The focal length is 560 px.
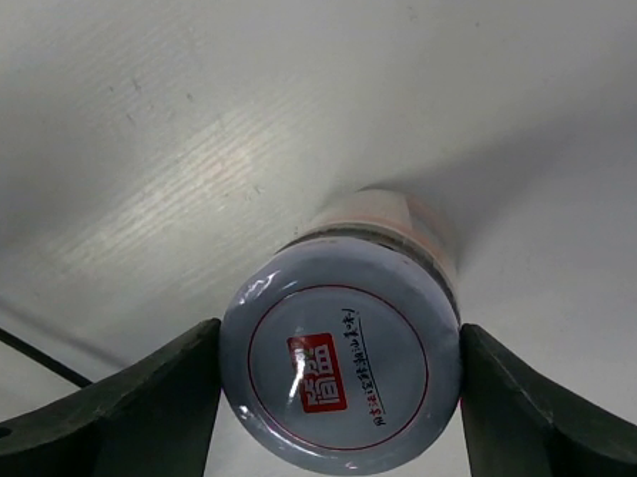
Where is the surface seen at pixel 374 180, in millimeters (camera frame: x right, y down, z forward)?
(23, -23, 226)

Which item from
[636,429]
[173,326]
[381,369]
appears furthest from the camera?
[173,326]

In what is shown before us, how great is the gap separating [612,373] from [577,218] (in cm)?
7.0

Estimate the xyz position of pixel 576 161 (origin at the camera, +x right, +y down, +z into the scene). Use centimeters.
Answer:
(9.9, -3.0, 20.9)

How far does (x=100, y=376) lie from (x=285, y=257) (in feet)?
0.59

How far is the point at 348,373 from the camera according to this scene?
132 millimetres

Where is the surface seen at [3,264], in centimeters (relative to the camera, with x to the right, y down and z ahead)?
(-14.5, 1.2, 26.8)

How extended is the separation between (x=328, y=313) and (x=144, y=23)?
0.16 meters

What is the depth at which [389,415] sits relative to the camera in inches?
5.17

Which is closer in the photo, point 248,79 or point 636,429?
point 636,429

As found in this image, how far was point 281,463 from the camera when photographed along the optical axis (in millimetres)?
266

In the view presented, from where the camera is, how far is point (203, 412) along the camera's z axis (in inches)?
5.09

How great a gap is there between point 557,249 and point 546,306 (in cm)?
2.5

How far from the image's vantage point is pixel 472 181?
0.22 meters

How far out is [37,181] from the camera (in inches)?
10.05

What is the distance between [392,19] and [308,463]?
0.16 meters

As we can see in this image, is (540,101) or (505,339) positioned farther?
(505,339)

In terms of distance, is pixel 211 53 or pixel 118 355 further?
pixel 118 355

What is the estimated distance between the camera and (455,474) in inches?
9.84

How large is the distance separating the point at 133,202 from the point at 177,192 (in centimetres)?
2.1

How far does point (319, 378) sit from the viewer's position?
134 mm

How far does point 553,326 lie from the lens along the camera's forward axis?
22.5cm

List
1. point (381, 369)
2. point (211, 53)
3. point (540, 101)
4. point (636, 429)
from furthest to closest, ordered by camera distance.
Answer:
point (211, 53), point (540, 101), point (381, 369), point (636, 429)
